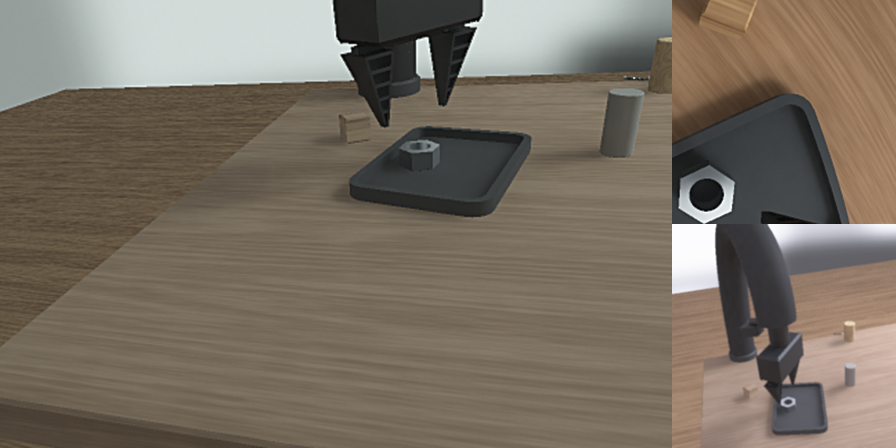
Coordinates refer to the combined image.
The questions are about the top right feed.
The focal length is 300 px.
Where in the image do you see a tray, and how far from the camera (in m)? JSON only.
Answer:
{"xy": [752, 154], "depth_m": 0.191}

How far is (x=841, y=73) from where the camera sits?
0.21m

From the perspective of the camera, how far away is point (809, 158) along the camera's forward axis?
205 mm

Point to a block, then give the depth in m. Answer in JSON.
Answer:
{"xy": [729, 8], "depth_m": 0.160}

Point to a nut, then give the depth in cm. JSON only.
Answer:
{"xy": [710, 206], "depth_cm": 17.4}

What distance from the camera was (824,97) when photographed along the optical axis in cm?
21.0

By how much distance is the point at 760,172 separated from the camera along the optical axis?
0.634 feet
